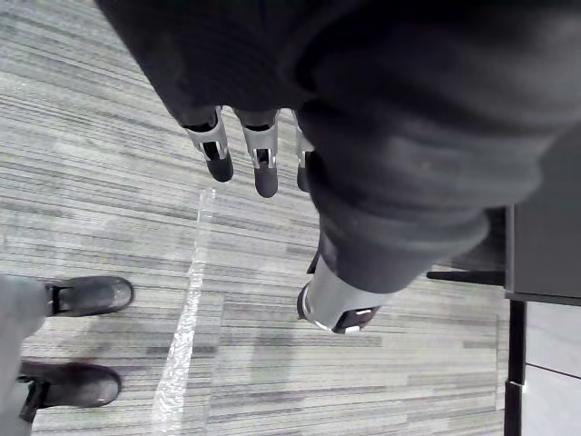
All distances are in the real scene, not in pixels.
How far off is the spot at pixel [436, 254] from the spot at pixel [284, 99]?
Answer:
0.060 m
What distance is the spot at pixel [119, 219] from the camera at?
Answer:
0.543 m
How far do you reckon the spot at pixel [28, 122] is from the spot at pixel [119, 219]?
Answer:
0.231 m
